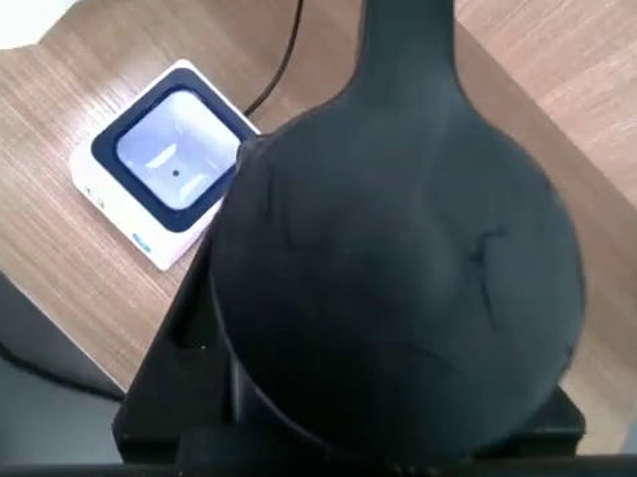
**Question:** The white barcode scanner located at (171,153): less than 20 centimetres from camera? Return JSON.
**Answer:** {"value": false}

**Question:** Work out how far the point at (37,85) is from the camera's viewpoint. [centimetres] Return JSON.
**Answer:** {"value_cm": 32.9}

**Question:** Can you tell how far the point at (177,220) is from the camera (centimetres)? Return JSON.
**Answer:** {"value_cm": 30.5}

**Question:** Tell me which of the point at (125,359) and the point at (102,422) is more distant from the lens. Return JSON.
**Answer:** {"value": "point at (102,422)"}

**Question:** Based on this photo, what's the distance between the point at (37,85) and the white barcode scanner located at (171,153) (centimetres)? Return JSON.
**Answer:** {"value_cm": 13.3}

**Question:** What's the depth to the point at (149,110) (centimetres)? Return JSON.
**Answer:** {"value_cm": 31.2}

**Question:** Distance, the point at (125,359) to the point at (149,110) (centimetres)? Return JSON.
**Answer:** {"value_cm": 18.7}

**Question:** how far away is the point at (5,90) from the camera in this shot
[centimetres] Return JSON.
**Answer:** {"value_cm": 32.1}

